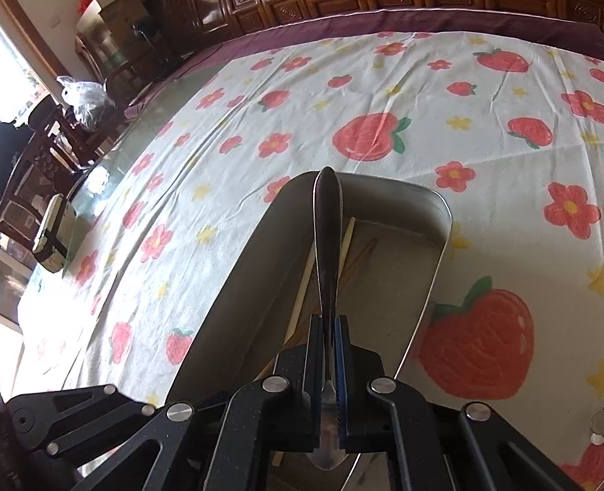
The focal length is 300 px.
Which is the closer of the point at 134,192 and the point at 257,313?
the point at 257,313

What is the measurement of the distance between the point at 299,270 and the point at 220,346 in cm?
8.5

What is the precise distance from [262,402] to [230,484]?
0.028 metres

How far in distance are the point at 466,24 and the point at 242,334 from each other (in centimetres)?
92.8

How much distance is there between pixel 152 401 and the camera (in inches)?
8.99

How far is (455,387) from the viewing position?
153 millimetres

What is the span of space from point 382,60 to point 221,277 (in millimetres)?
373

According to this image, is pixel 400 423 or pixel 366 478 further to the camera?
pixel 366 478

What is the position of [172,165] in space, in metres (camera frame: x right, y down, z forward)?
(-0.204, -0.123, 0.434)

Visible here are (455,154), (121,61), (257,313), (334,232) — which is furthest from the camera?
(121,61)

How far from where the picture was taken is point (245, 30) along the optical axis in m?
1.212

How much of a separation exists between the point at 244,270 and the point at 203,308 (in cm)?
8.7

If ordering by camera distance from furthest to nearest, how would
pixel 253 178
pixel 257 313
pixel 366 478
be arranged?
pixel 253 178, pixel 257 313, pixel 366 478

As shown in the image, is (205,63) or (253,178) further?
(205,63)

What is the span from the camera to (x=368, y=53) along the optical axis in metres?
0.410

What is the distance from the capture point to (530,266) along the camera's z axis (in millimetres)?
168

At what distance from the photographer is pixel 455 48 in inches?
13.44

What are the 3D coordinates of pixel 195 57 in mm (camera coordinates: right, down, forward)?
(-573, -973, 1300)

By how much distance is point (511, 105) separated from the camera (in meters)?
0.248

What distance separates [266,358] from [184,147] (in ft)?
1.236

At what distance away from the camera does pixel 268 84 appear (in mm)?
462

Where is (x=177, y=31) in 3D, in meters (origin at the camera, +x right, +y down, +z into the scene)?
(-0.782, -1.280, 1.392)

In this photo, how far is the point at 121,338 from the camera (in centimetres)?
28.5
